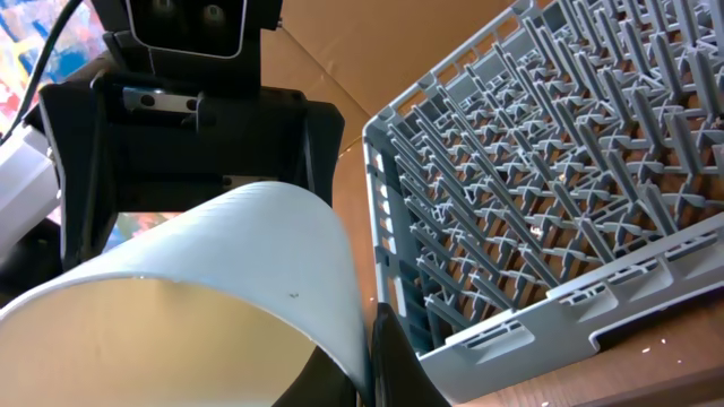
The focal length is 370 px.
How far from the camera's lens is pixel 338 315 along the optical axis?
72 mm

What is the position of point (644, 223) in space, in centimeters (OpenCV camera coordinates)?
(27.6, 2.1, 35.1)

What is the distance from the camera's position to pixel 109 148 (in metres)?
0.164

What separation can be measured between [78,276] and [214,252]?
0.023 meters

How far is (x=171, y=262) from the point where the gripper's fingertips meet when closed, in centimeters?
5.0

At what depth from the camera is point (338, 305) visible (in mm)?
76

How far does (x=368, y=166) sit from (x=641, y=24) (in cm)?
41.7

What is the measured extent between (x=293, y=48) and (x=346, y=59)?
116mm

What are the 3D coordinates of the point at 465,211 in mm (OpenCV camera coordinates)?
(148, 14, 509)

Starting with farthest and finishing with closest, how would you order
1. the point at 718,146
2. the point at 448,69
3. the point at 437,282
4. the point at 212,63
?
the point at 448,69 → the point at 437,282 → the point at 718,146 → the point at 212,63

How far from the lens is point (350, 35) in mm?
773

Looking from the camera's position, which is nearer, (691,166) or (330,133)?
(330,133)

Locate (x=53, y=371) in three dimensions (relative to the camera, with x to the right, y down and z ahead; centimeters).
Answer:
(-7.0, 3.9, 8.4)

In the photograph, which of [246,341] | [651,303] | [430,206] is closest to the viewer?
[246,341]

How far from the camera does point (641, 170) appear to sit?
37.0 cm

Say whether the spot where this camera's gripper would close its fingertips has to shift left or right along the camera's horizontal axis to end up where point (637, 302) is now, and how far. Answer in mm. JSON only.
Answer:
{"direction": "right", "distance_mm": 215}

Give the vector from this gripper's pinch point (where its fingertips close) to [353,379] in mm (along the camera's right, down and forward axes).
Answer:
(-1, -2, -27)

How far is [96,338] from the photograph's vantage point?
9.2 cm

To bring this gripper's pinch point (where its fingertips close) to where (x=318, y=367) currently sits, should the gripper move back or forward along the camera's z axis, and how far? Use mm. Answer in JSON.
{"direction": "back", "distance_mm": 28}

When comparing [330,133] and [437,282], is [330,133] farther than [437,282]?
No

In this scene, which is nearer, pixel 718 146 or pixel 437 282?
pixel 718 146

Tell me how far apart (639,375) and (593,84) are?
0.333 m

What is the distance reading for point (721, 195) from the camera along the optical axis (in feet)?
1.065

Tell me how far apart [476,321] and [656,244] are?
0.209 m

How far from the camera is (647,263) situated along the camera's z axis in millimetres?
261

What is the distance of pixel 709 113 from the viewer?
0.361 m

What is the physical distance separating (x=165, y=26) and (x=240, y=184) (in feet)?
0.267
